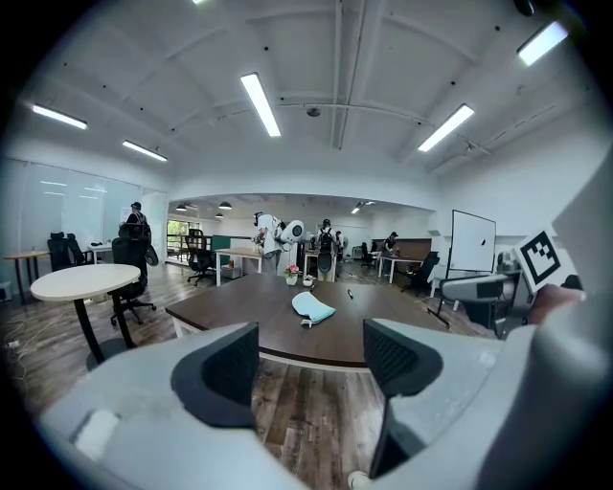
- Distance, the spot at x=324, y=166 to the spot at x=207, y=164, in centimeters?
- 327.7 cm
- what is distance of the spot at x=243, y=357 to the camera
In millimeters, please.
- 66 mm
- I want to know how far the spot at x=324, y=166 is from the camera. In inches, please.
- 119.3 in
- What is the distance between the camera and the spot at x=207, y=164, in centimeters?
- 321.5 cm
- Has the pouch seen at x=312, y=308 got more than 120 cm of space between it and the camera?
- No
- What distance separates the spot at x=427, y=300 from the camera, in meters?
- 2.354 m
